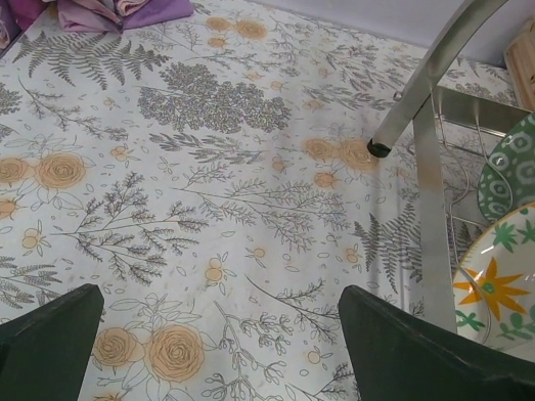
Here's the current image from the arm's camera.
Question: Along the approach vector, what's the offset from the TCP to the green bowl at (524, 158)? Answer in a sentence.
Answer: Ignoring sideways offset, the green bowl is ahead of the fingertips along the tool axis by 7.3 in.

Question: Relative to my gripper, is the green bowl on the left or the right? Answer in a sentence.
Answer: The lateral correction needed for the green bowl is to the right.

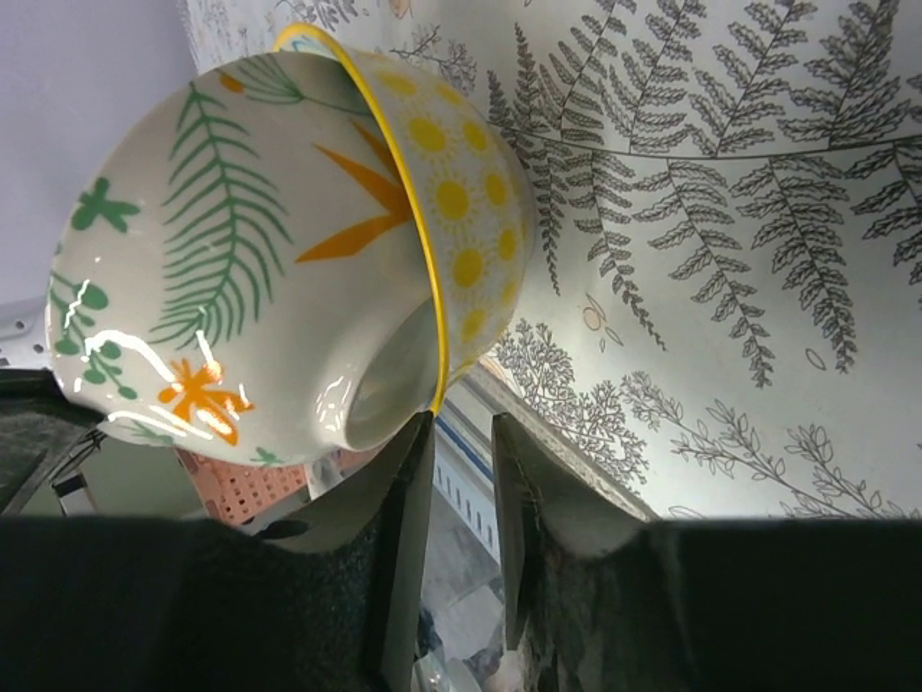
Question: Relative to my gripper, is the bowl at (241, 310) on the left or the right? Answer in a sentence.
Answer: The lateral correction needed for the bowl at (241, 310) is to the left.

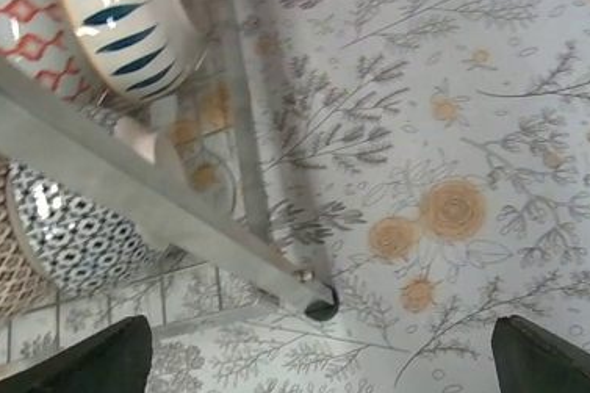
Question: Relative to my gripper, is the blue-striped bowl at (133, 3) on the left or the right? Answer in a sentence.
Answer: The lateral correction needed for the blue-striped bowl is to the left.

